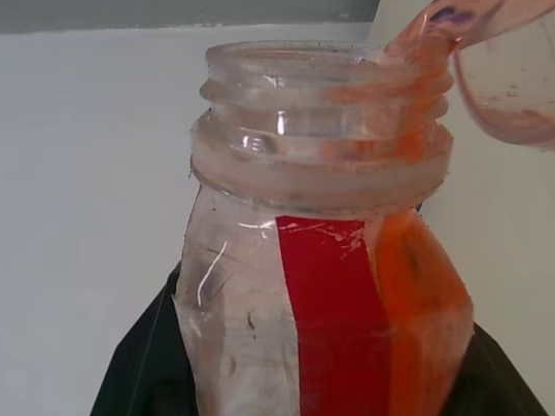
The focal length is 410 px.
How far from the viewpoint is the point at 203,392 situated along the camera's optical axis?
64mm

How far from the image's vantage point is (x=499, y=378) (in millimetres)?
68

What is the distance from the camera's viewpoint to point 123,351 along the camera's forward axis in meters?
0.068

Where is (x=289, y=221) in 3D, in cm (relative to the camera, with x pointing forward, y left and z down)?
(6.8, -0.2, 0.2)

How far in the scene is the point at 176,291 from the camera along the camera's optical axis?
0.236ft

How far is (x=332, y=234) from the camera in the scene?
0.065 meters

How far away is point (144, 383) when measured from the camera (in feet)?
0.198

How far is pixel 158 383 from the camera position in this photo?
6.1 cm

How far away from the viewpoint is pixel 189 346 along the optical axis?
0.065 meters

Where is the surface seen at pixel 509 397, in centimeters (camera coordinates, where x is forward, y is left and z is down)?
(6.5, -3.7, 3.0)

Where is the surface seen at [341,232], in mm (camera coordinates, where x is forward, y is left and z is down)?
(65, -10, 4)

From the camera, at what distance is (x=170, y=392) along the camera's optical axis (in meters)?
0.061
